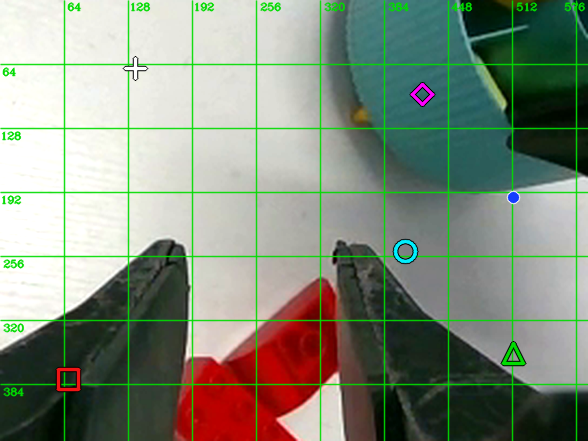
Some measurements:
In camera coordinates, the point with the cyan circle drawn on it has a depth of 17.3 inches.
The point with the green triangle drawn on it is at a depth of 18.8 inches.
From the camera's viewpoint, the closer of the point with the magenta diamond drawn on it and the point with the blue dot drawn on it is the point with the magenta diamond drawn on it.
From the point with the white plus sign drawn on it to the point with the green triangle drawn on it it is 10.3 inches.
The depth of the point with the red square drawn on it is 3.7 inches.
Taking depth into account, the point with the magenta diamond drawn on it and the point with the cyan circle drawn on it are 3.8 inches apart.
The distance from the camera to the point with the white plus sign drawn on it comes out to 14.3 inches.
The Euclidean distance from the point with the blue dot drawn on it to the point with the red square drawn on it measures 17.0 inches.
